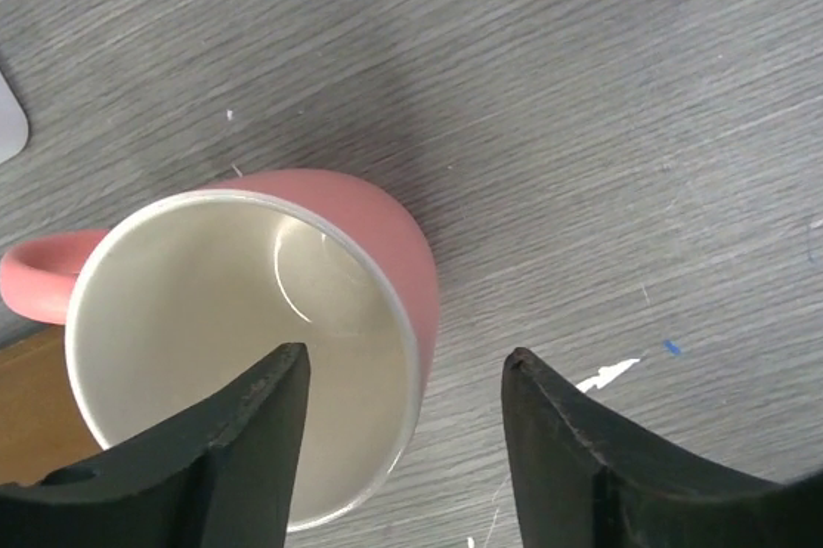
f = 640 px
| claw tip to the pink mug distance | 0.094 metres |
